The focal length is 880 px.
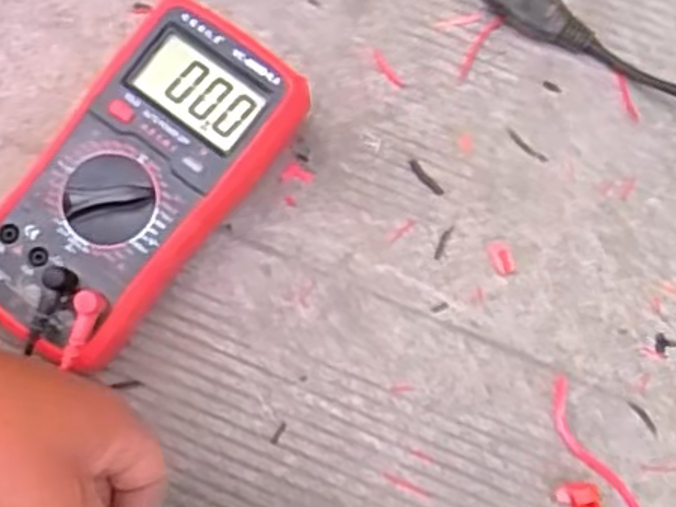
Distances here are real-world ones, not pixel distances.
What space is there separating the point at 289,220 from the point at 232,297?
5.2 centimetres

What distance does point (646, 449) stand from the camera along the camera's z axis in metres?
0.453

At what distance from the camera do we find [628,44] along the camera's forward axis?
51.4cm

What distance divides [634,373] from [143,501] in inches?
10.46

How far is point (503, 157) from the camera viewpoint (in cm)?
49.1

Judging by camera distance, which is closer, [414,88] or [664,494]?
[664,494]

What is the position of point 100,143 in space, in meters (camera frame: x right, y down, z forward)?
(-0.117, -0.054, 0.428)

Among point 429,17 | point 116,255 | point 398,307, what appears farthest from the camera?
point 429,17

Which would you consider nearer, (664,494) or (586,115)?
(664,494)

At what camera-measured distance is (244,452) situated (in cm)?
43.9

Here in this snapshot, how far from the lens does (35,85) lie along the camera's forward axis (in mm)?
484

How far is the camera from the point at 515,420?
45.2 centimetres

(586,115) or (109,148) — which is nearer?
(109,148)

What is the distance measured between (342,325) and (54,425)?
0.656ft

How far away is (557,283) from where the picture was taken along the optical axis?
0.473 m

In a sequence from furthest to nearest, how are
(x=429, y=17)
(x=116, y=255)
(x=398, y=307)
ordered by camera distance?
(x=429, y=17), (x=398, y=307), (x=116, y=255)

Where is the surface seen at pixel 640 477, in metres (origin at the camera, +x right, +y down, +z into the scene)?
(0.153, 0.114, 0.450)

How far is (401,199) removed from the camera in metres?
0.482

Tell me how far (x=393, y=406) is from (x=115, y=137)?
195 millimetres

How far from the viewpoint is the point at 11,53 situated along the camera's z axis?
0.488 metres

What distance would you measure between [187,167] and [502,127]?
0.597ft

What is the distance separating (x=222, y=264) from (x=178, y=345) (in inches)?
1.92

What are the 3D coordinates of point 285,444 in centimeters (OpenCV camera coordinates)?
(-2.7, 9.7, 44.1)
